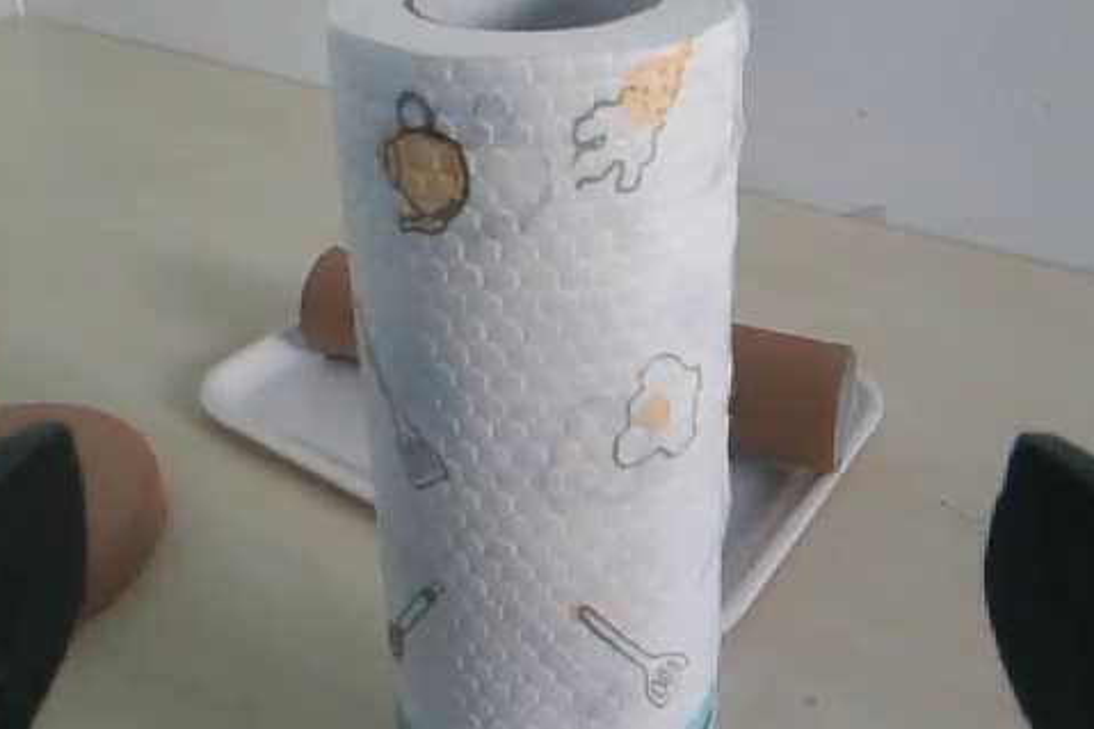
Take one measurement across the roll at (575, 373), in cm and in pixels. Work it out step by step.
Physical size ≈ 7.4 cm
Edges: (363, 372), (728, 375)
Size in pixels = √((728 - 363)² + (375 - 372)²) = 365 px
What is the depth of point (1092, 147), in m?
0.597
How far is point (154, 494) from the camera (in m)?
0.429
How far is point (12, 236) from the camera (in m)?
0.662
